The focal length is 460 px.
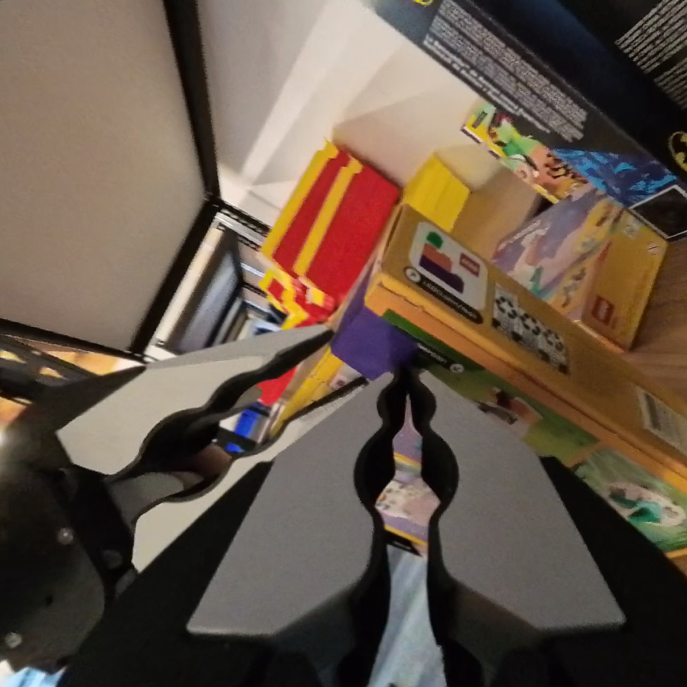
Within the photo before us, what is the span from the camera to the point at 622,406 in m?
0.150

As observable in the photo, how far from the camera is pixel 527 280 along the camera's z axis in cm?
38.0

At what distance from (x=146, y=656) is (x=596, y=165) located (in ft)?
1.067

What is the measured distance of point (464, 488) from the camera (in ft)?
0.271

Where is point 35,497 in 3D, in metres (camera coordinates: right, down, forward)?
(-0.104, 0.056, 0.171)

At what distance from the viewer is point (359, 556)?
0.071 metres

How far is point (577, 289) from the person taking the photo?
0.301m

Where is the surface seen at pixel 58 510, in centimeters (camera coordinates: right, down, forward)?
(-9.7, 6.0, 16.8)

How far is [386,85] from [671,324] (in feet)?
2.362

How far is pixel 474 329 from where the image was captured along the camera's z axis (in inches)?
5.37

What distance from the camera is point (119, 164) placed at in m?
1.014

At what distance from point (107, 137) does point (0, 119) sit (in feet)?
0.915

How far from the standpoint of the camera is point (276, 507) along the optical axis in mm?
84

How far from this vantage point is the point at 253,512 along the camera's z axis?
0.272 ft

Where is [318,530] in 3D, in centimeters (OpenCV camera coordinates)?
(-0.4, 3.3, 7.7)
